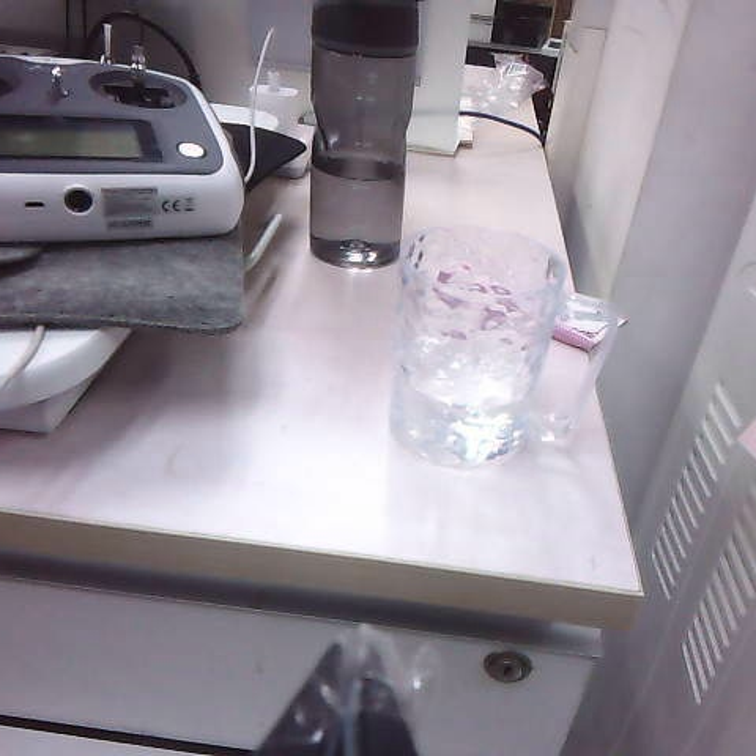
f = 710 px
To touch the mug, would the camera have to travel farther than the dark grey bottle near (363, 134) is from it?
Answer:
no
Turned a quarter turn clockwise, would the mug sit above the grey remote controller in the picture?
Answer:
no
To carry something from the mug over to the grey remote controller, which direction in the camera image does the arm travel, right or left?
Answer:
left
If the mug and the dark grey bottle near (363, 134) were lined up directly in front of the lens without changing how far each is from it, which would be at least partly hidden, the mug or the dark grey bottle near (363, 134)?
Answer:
the dark grey bottle
